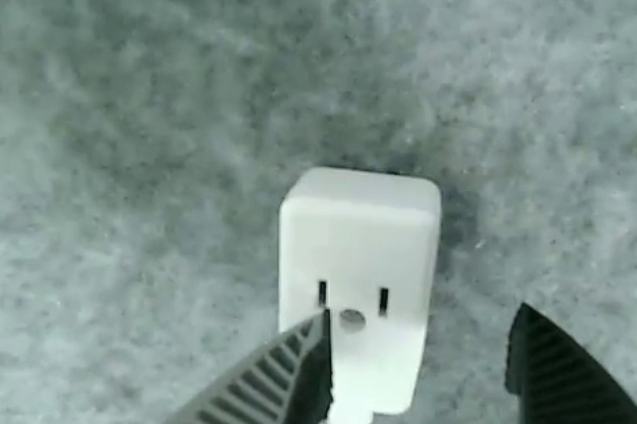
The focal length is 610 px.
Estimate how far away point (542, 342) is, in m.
0.112
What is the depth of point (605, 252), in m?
0.138
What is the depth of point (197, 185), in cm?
12.8
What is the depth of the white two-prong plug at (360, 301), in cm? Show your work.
Actual size: about 2.9 cm
Endpoints: (279, 293), (428, 309)
Size in the image = sqrt((428 - 279)^2 + (309 - 293)^2) = 150 px
Distance from the camera = focal length * actual size / size in the image = 610 * 2.9 / 150 = 11.8 cm
